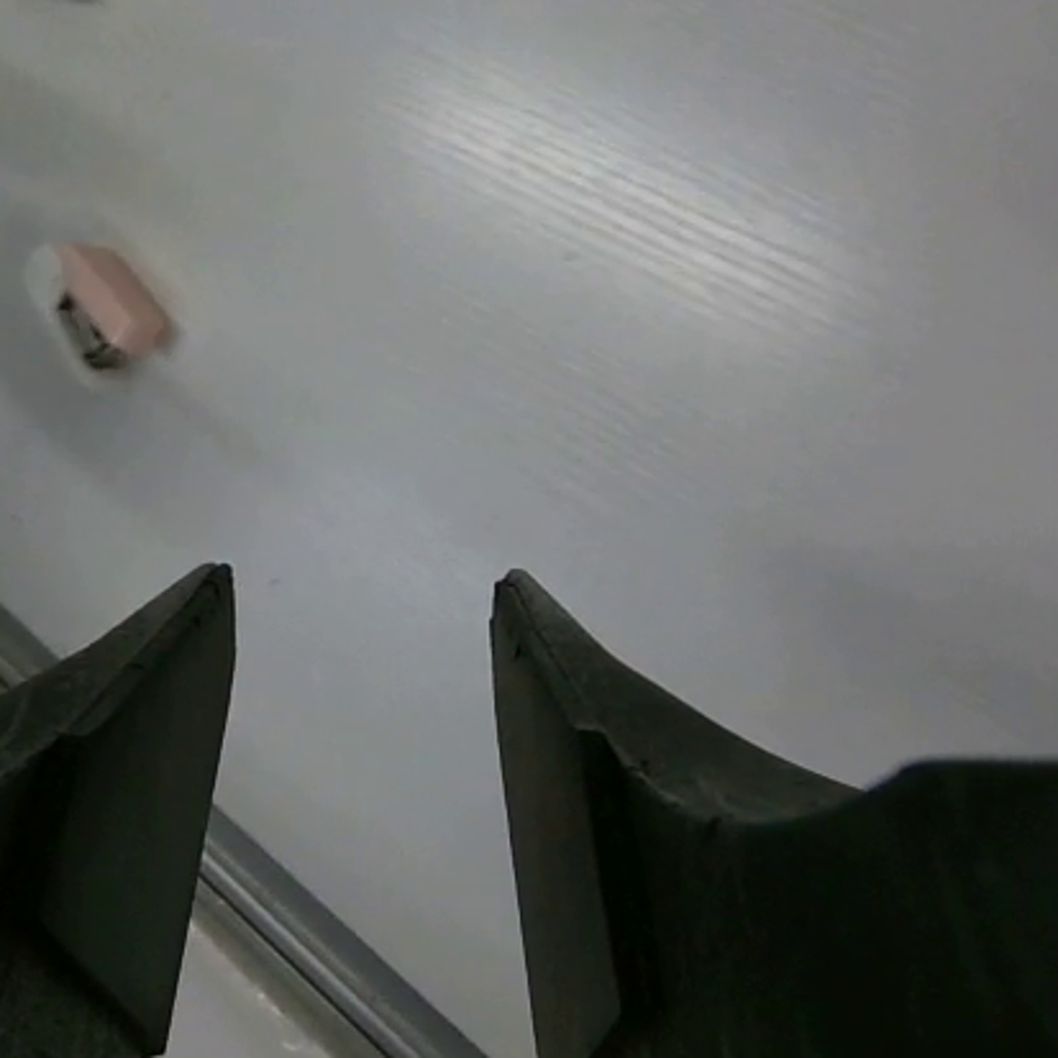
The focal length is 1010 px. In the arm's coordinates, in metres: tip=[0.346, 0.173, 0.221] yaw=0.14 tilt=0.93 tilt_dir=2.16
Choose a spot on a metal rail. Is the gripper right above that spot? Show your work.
Metal rail: pixel (301, 951)
Spot straight below the gripper: (702, 484)
Gap right in the image: about -0.168 m
Gap up in the image: about -0.209 m
Image right, in the arm's axes = (cos(yaw), sin(yaw)) = (cos(0.14), sin(0.14)) = (0.990, 0.140)
Image up, in the arm's axes = (-sin(yaw), cos(yaw)) = (-0.140, 0.990)
Move = gap right * image right + gap up * image up = -0.168 * (0.990, 0.140) + (-0.209) * (-0.140, 0.990) = (-0.137, -0.230) m
Target = tip + move = (0.346, 0.173) + (-0.137, -0.230) = (0.209, -0.057) m
Distance to move = sqrt((-0.137)^2 + (-0.230)^2) = 0.268 m
Lined up (within 0.02 m)? 0.268 >= 0.02, so no
